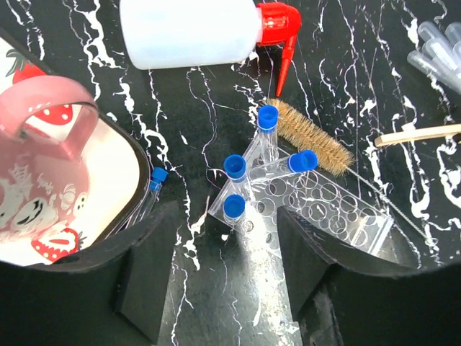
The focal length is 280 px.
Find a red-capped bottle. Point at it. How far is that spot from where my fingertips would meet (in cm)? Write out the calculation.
Where the fingertips would meet: at (227, 212), depth ≈ 14.9 cm
Red-capped bottle: at (189, 32), depth ≈ 22.2 cm
Ahead = object depth − fingertip depth = 22.2 − 14.9 = 7.3 cm
Right of the fingertips ≈ -3.2 cm
Down from the fingertips ≈ -13.3 cm
Straight-line distance = √(ahead² + right² + down²) = √(7.3² + (-3.2)² + (-13.3)²) = 15.5 cm
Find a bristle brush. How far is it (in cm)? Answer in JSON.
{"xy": [310, 134], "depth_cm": 25.0}
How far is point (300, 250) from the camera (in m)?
0.105
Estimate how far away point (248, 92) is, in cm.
26.9
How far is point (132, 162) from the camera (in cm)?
23.6
